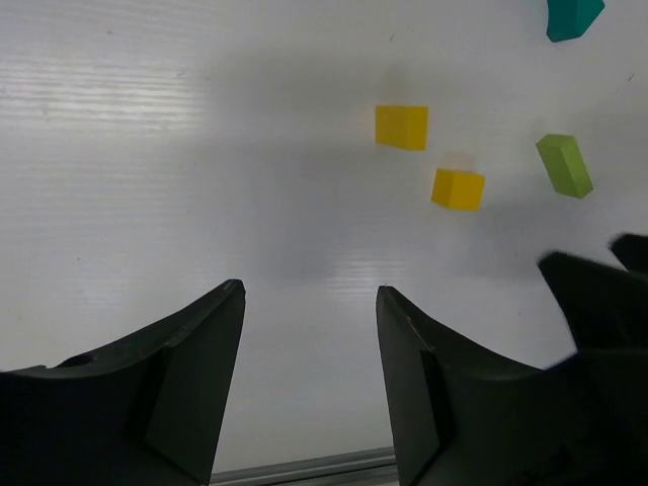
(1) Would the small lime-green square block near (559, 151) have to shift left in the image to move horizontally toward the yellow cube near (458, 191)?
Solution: yes
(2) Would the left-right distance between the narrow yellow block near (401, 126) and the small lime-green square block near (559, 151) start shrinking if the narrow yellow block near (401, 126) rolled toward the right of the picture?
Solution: yes
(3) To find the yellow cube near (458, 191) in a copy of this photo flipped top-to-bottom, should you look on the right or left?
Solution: right
